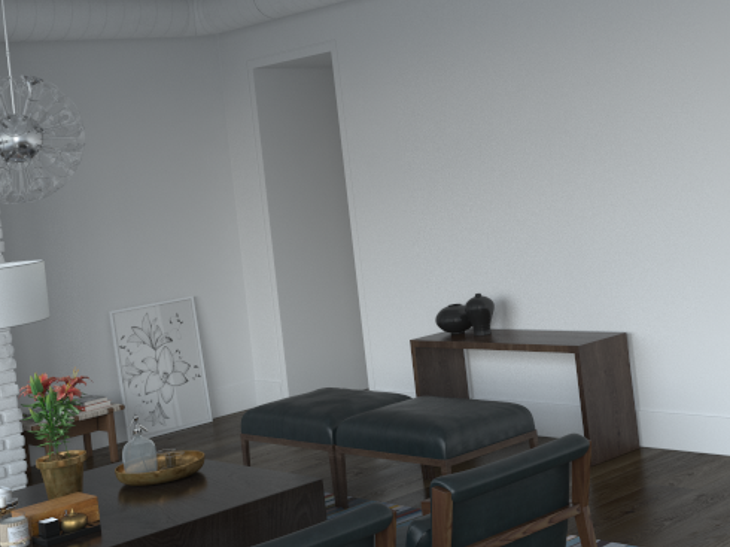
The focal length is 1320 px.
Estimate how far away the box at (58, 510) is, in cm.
515.1
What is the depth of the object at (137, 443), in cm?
580.2
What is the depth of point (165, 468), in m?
5.793
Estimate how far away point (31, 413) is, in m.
8.194
